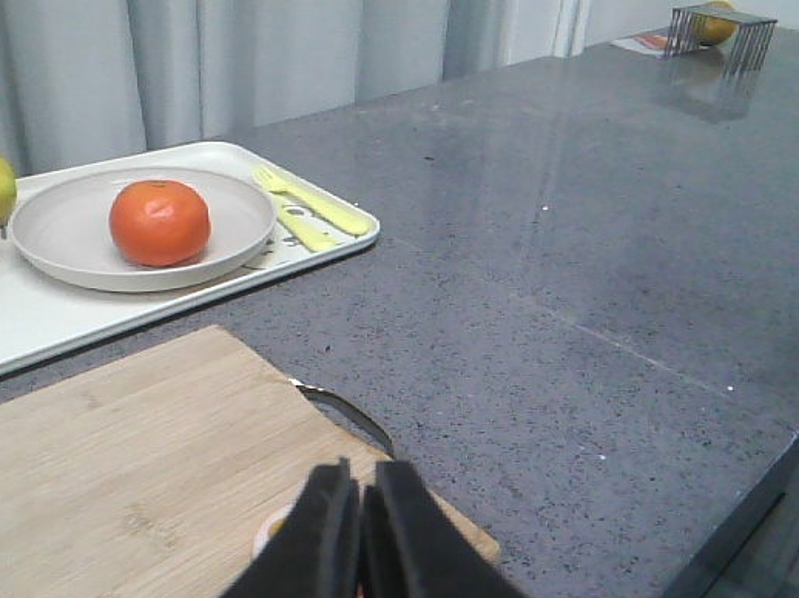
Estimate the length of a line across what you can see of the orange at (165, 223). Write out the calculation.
True span ≈ 7.0 cm
Opposite edges: (108, 223), (209, 223)
Apparent span = 209 - 108 = 101 px
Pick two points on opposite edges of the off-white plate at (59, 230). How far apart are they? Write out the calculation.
True span ≈ 19.5 cm
Opposite edges: (11, 239), (274, 220)
Apparent span = √((274 - 11)² + (239 - 220)²) = 264 px
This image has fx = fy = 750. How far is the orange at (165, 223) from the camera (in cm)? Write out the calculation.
Depth = focal length × true span / apparent span = 750 × 7.0 / 101 = 52.0 cm
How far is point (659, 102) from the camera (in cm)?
102.7
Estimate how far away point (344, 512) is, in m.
0.104
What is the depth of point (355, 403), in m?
0.453
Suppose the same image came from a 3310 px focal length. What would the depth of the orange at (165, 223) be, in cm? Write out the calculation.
Depth = focal length × true span / apparent span = 3310 × 7.0 / 101 = 229.4 cm
